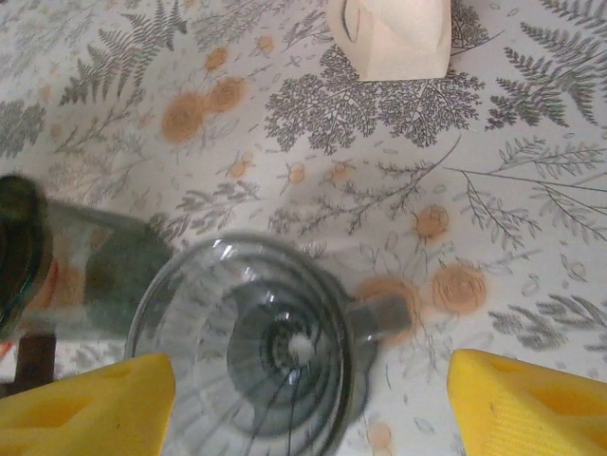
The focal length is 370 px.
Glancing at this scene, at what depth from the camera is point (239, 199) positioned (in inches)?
10.36

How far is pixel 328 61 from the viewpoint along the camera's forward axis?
265 millimetres

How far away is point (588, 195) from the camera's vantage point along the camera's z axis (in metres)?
0.188

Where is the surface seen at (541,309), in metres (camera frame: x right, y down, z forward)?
(0.117, 0.041, 0.183)

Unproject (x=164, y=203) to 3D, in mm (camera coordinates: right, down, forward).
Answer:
(-110, -19, 287)

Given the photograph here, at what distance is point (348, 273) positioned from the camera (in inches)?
8.75

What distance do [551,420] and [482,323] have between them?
0.143 meters

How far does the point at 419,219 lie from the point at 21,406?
0.193m

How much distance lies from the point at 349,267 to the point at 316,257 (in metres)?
0.022

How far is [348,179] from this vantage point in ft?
0.778

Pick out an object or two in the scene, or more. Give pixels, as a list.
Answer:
- empty smoked-glass dripper [251, 347]

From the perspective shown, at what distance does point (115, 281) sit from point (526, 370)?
0.933 feet

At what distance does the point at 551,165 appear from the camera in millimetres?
197

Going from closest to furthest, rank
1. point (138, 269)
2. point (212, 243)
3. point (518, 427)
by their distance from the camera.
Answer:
point (518, 427)
point (212, 243)
point (138, 269)

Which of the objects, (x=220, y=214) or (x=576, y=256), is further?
(x=220, y=214)

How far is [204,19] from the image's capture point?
323 millimetres

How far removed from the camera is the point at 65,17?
1.321ft

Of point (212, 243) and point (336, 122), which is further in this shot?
point (336, 122)
